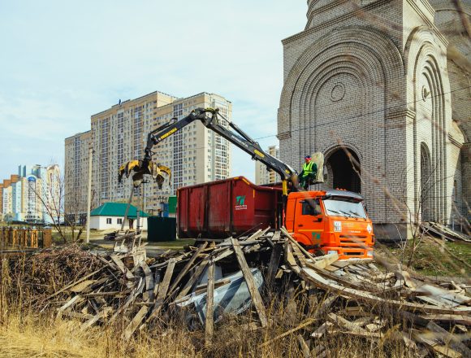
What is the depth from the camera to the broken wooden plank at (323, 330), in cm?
518.9
